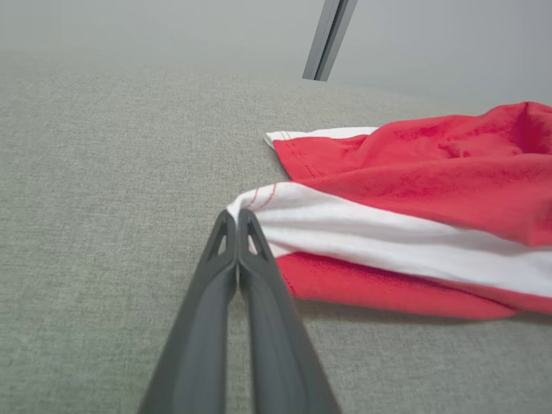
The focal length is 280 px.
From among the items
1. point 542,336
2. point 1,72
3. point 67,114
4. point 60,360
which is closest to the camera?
point 60,360

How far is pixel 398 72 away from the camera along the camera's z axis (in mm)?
675

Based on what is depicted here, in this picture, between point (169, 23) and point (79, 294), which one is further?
point (169, 23)

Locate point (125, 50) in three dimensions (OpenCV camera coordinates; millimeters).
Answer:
(-310, -326, 545)

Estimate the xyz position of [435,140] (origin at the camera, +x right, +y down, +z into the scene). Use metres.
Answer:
(0.140, -0.059, 0.261)

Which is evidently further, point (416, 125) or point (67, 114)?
point (416, 125)

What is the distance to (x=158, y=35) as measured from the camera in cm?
53.6

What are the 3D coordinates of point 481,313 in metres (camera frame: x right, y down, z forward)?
(0.107, 0.056, 0.158)

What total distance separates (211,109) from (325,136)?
4.07 inches

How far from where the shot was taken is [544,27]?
2.061 feet

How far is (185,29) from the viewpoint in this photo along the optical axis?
1.760 feet

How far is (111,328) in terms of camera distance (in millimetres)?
118

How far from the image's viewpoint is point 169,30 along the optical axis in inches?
21.00

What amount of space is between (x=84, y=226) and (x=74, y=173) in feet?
0.15

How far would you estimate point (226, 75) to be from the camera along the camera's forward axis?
12.45 inches

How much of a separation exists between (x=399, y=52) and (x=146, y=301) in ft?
2.38

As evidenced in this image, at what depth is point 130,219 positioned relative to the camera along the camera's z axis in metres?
0.15

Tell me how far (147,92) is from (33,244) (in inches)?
6.89

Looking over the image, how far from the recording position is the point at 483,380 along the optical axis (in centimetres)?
14.5

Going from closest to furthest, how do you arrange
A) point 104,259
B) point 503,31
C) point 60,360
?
point 60,360 → point 104,259 → point 503,31

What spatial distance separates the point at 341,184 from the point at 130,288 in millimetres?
118

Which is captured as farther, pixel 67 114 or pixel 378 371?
pixel 67 114

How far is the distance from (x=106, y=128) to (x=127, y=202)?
82 mm
